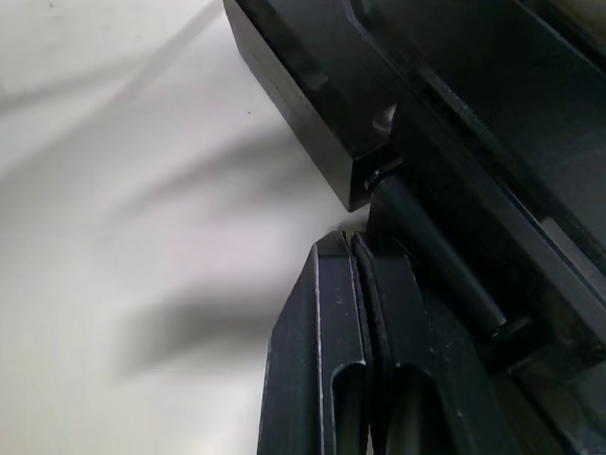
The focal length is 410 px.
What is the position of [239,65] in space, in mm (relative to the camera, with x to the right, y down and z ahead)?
(-20, -51, 127)

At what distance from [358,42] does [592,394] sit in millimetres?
73

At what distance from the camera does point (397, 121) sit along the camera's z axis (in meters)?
0.076

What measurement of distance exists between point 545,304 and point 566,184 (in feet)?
0.060

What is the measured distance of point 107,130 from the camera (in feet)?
0.403

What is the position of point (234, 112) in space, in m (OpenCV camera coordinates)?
(-0.020, -0.034, 0.121)

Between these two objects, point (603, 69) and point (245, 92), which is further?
point (245, 92)

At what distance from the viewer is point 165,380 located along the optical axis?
0.095 meters

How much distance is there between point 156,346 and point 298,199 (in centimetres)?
5.1

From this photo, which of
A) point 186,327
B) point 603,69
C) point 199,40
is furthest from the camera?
point 199,40

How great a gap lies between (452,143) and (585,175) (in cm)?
1.9

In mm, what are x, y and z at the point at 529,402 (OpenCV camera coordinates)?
(38, 30, 71)

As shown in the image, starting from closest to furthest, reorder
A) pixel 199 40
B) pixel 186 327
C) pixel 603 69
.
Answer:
pixel 603 69, pixel 186 327, pixel 199 40

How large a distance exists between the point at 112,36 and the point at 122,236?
7.6 centimetres

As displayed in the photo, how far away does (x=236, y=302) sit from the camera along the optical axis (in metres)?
0.101

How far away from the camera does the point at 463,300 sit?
2.89 inches

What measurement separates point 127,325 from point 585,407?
0.307ft

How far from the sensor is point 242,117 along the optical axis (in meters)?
0.120

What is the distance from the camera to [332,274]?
7.3 cm

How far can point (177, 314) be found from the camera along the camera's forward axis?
0.329ft

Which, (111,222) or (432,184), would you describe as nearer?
(432,184)

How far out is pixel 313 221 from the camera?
107 mm
